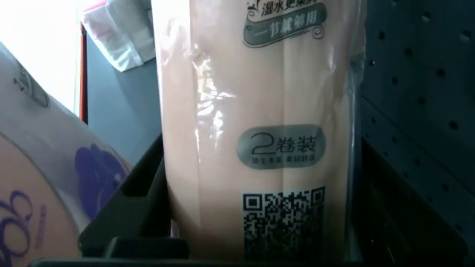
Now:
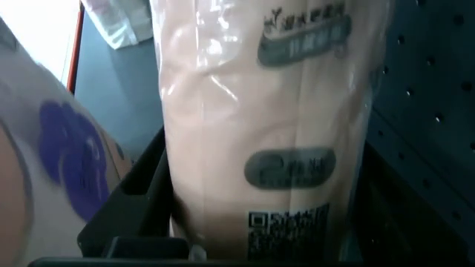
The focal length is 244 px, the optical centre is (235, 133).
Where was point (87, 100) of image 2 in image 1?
[100, 125]
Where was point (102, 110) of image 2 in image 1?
[116, 134]
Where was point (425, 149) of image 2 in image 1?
[438, 154]
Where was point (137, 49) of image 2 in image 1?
[143, 69]
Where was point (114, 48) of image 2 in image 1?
[120, 71]
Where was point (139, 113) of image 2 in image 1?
[151, 134]
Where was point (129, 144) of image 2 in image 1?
hidden
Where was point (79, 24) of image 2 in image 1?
[83, 48]
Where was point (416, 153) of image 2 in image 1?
[429, 157]
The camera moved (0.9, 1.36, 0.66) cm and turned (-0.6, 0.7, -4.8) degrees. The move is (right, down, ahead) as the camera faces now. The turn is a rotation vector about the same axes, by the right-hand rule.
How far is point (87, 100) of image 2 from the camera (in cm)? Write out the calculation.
Match in image 1: (100, 125)
Lens distortion: small
Corrected for the turn = (100, 125) rotated by (0.6, -0.7, 4.8) degrees = (97, 111)
Shift in y = 111 - 100 = 11 px
Pixels from centre = 111 - 133 = -22 px
Depth = (focal length × move down - pixels from centre × move ahead) / shift = (244 × 1.36 - (-22) × 0.66) / 11 = (331.84 - (-14.52)) / 11 = 346.36 / 11 = 31.5 cm
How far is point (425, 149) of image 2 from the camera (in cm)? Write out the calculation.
Match in image 1: (438, 154)
Lens distortion: small
Corrected for the turn = (438, 154) rotated by (0.6, -0.7, 4.8) degrees = (430, 168)
Shift in y = 168 - 149 = 19 px
Pixels from centre = 168 - 133 = 35 px
Depth = (focal length × move down - pixels from centre × move ahead) / shift = (244 × 1.36 - 35 × 0.66) / 19 = (331.84 - 23.1) / 19 = 308.74 / 19 = 16.2 cm
